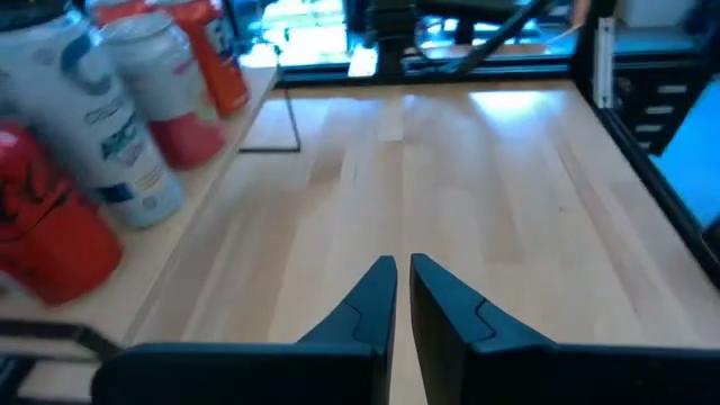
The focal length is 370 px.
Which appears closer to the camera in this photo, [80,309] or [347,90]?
[80,309]

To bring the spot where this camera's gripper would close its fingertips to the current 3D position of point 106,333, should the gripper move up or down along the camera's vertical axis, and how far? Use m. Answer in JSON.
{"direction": "down", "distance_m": 0.063}

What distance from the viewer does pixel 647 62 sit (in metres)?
0.687

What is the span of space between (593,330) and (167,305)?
1.508 ft

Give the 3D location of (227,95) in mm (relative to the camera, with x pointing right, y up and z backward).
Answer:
(-147, 121, -393)

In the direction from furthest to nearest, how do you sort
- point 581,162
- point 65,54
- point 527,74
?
point 527,74
point 581,162
point 65,54

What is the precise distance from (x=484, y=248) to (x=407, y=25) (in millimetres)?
436

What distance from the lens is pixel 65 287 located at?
0.756ft

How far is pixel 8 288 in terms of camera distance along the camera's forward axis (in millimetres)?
240

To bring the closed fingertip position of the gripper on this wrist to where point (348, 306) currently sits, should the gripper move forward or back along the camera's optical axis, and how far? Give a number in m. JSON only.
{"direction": "back", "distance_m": 0.038}

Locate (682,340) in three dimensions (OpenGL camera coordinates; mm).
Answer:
(309, -130, -350)

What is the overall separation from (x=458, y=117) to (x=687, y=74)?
44.9 centimetres

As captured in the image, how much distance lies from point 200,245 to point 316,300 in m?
0.182

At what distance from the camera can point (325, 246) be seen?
46.0cm

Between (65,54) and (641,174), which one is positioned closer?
(65,54)

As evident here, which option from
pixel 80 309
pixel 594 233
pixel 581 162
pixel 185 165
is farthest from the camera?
pixel 581 162

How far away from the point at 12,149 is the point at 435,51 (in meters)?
0.721

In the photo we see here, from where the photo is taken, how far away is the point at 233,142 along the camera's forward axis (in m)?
0.382

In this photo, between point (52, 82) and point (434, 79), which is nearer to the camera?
point (52, 82)

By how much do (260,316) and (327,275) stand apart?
87mm

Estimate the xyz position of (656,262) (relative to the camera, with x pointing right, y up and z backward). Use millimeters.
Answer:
(334, -64, -411)

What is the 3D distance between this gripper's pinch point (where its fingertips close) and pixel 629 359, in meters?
0.077

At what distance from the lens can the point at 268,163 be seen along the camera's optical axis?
584 millimetres

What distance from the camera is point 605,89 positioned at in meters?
0.631

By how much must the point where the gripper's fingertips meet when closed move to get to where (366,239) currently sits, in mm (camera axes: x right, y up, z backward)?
(-6, -22, -354)

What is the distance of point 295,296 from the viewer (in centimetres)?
41.3

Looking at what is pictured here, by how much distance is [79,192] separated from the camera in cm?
23.2
